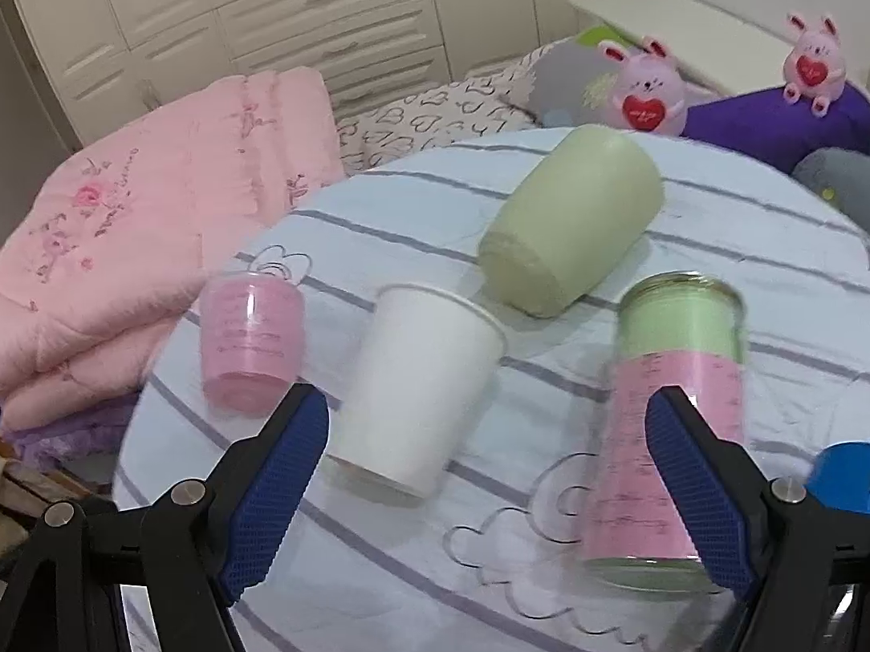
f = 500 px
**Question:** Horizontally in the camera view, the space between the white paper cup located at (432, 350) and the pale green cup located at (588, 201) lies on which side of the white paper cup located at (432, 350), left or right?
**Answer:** right

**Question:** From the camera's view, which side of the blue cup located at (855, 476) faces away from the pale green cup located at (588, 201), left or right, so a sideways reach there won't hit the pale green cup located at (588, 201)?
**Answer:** right

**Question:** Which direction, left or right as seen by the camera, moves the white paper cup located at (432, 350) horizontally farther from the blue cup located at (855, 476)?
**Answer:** left

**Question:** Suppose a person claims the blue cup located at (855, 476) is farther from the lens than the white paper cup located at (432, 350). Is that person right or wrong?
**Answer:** wrong

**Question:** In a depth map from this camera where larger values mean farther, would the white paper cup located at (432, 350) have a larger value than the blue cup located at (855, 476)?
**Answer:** yes

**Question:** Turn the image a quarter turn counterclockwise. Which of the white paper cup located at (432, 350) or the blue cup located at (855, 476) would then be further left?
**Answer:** the white paper cup

